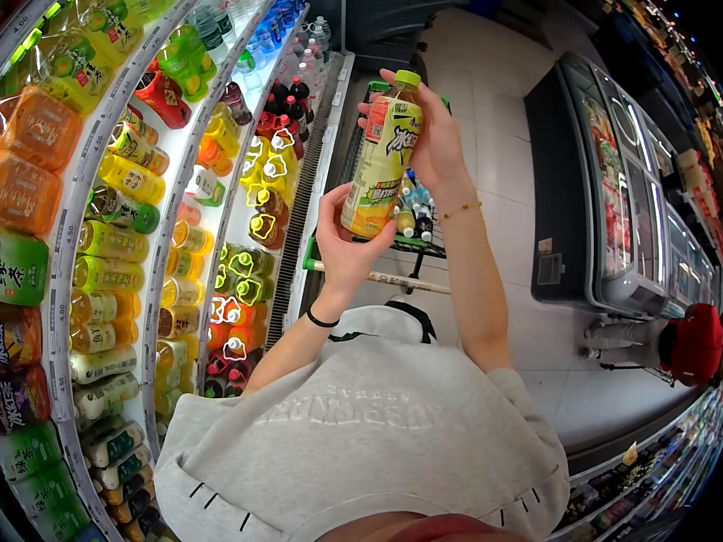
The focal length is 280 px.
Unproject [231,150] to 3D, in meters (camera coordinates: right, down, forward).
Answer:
(-0.410, -0.389, 0.763)

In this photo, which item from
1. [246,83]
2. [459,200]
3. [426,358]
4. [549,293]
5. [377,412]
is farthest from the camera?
[549,293]

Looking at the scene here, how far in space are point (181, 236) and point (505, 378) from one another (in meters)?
0.772

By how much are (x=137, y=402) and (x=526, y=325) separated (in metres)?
2.210

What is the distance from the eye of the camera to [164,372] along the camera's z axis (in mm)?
605

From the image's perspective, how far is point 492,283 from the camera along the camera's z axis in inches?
14.34

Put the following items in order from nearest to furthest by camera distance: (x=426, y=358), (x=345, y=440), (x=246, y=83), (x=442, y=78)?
(x=345, y=440)
(x=426, y=358)
(x=246, y=83)
(x=442, y=78)

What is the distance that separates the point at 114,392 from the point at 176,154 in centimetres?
55.8

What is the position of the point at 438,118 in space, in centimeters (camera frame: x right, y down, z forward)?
(9.2, -17.3, 27.6)

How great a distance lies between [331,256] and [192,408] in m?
0.285

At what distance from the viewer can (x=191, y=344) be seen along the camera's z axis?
2.371ft

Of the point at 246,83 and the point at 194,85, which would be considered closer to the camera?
the point at 194,85

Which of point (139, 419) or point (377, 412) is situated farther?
point (139, 419)

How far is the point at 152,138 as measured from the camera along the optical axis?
1.525 feet

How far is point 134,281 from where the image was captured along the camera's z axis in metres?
0.434

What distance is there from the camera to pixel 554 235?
1741 mm

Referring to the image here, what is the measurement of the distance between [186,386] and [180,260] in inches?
16.64

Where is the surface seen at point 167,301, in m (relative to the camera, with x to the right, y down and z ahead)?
(-0.501, 0.081, 0.593)

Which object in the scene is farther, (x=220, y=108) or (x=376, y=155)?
(x=220, y=108)

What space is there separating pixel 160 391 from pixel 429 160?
34.78 inches

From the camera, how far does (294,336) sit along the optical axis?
1.298 ft

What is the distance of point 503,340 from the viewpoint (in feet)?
1.246

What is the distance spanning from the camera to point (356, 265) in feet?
1.152
